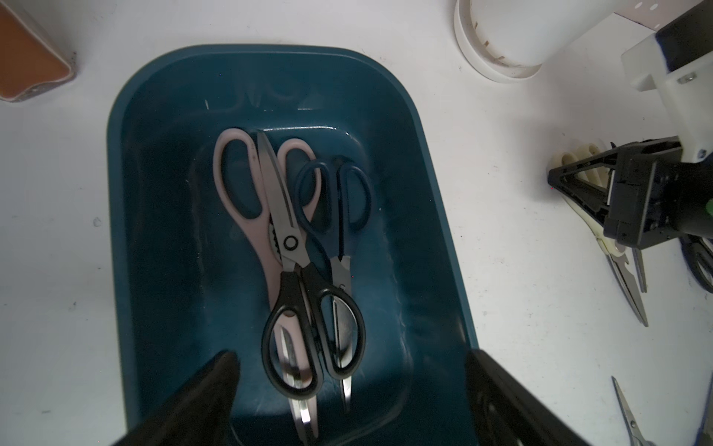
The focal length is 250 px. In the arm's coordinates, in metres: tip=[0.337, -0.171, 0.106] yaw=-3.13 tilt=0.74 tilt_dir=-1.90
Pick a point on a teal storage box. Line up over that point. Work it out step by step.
Teal storage box: at (269, 58)
Where the gripper would land: (321, 326)
Gap right in the picture: about -0.039 m
Gap up in the picture: about 0.145 m
Picture right, in the arm's axes = (cos(yaw), sin(yaw)) = (cos(-3.13), sin(-3.13)) = (-1.000, -0.012)
Picture up, in the arm's axes = (-sin(yaw), cos(yaw)) = (0.012, -1.000)
Move = gap right * picture right + gap up * picture up = -0.039 * (-1.000, -0.012) + 0.145 * (0.012, -1.000) = (0.041, -0.145) m
New position = tip + move = (0.337, -0.171) + (0.041, -0.145) = (0.378, -0.316) m
Distance to move = sqrt(0.041^2 + (-0.145)^2) = 0.151 m
Lined up already (within 0.02 m)? 0.151 >= 0.02, so no
